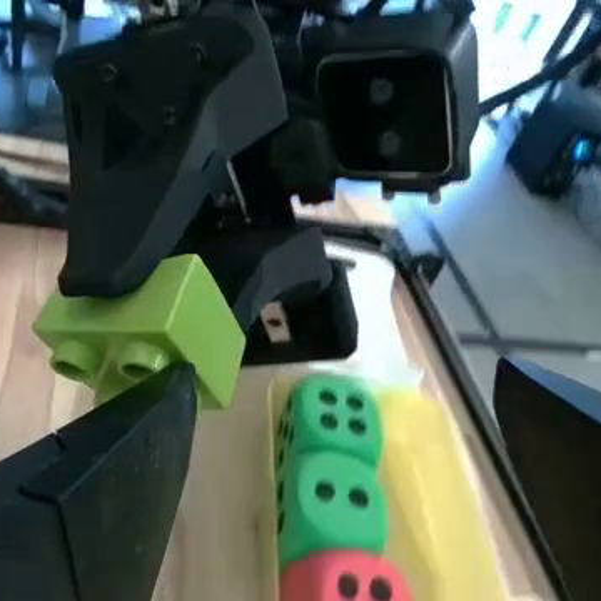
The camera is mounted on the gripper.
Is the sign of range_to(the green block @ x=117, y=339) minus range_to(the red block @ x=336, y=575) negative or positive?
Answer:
Negative
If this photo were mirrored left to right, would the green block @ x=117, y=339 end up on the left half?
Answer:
No
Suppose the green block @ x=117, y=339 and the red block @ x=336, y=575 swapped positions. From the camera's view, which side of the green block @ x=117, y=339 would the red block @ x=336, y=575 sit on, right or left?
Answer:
Left
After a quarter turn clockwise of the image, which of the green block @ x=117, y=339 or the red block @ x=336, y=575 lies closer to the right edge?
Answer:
The green block
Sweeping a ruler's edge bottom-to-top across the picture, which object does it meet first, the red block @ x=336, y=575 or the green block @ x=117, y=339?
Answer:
The red block
